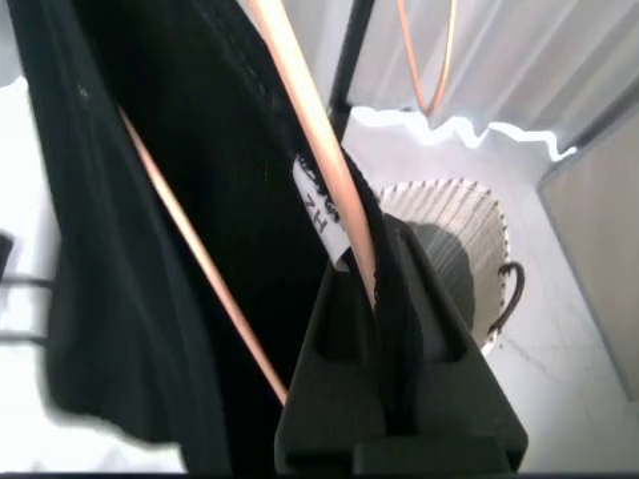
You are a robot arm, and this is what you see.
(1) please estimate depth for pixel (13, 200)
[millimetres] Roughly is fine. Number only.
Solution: 1175
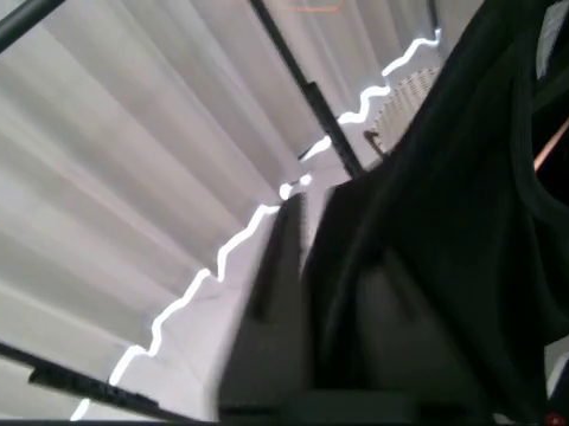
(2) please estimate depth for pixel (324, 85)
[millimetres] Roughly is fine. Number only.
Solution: 1728
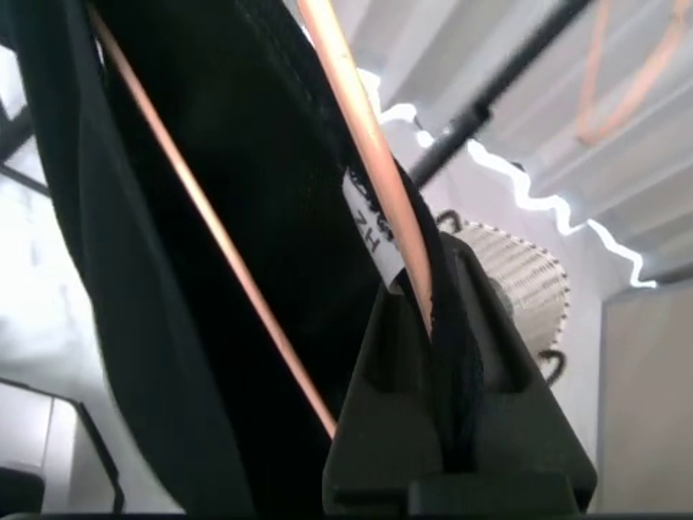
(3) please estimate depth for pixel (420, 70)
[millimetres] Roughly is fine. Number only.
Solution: 1318
